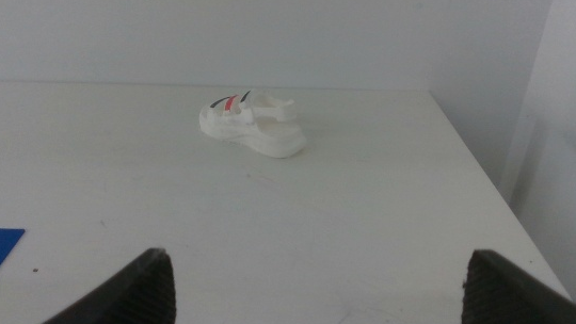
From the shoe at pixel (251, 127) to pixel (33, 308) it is 247 mm.
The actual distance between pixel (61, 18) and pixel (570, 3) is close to 616 mm.
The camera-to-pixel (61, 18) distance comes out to 596 mm.
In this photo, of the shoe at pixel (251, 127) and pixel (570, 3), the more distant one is pixel (570, 3).
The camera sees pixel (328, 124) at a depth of 563 mm.
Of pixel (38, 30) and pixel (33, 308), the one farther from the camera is pixel (38, 30).
